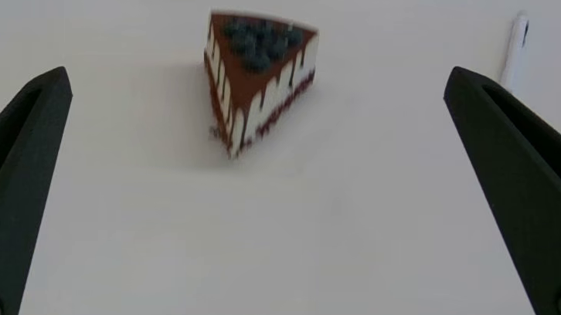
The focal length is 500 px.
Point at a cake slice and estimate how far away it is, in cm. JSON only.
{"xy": [260, 54], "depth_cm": 27.8}
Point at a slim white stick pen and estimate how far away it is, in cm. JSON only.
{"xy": [520, 27], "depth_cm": 41.4}
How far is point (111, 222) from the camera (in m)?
0.245
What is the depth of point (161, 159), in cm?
27.8
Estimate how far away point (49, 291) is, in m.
0.216
